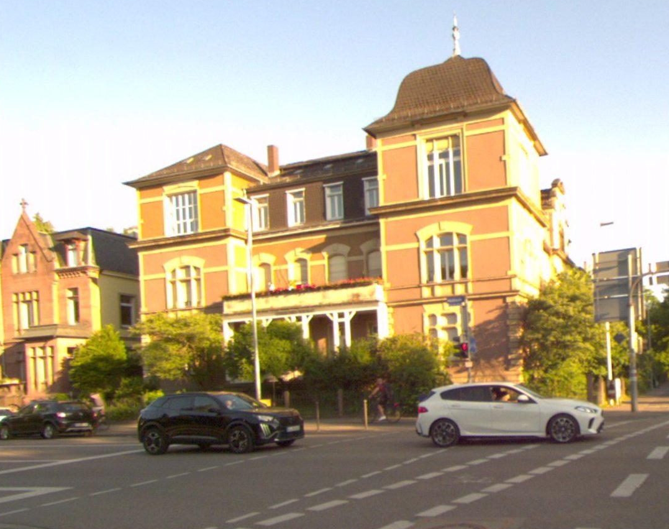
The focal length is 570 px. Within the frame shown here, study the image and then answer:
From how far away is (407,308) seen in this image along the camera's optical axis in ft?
100.0

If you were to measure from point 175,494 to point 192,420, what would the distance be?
16.8ft

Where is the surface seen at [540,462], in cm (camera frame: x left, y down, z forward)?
(-367, 354, 957)

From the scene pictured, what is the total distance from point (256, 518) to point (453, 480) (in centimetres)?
299

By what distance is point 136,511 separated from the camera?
912cm

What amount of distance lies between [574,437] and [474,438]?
7.40ft

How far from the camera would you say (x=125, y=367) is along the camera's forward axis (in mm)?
41633

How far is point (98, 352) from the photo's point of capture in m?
40.9

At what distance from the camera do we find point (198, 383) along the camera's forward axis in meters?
35.8

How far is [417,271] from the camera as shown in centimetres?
3039

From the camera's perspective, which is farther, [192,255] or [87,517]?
[192,255]

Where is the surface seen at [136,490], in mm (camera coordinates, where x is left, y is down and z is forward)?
(3369, 4039, 11132)

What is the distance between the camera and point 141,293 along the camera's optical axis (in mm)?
48440

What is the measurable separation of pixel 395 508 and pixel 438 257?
23.5 metres

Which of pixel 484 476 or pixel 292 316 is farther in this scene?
pixel 292 316

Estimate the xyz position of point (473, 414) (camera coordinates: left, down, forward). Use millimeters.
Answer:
(-2925, 3171, 11938)

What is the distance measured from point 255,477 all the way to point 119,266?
38819mm

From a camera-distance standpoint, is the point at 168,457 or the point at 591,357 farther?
the point at 591,357

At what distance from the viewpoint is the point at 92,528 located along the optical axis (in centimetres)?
823

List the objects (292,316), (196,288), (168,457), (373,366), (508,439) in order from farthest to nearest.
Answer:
(196,288) → (292,316) → (373,366) → (168,457) → (508,439)

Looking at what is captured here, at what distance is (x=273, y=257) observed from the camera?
123ft

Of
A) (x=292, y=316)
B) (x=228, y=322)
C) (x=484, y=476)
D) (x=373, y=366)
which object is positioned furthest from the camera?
(x=228, y=322)

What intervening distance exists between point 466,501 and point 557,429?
16.4ft
